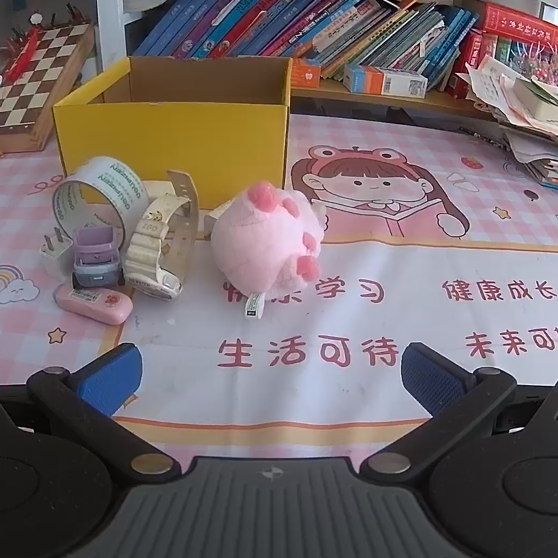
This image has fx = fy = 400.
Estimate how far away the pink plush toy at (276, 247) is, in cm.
29.4
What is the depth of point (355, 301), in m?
0.329
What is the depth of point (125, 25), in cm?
58.2
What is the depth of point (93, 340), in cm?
28.5
